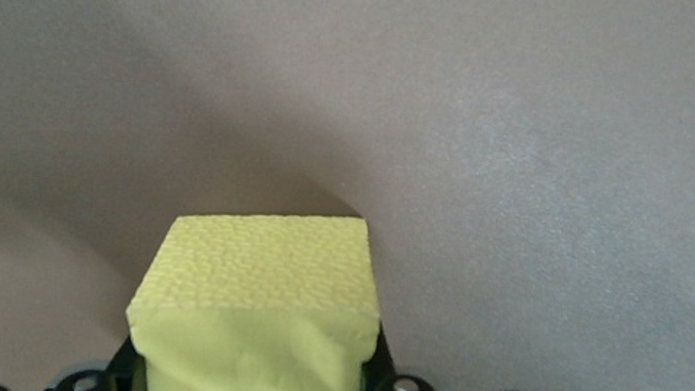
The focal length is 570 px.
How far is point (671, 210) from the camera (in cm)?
17.4
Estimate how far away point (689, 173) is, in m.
0.171
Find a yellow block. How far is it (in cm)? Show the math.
Pixel: (255, 311)
Edges: (138, 351), (372, 351)
Apparent size = 372 - 138 = 234 px
Real size ≈ 5.4 cm
Distance = focal length · real size / apparent size = 570 · 5.4 / 234 = 13.2 cm
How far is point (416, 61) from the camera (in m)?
0.168
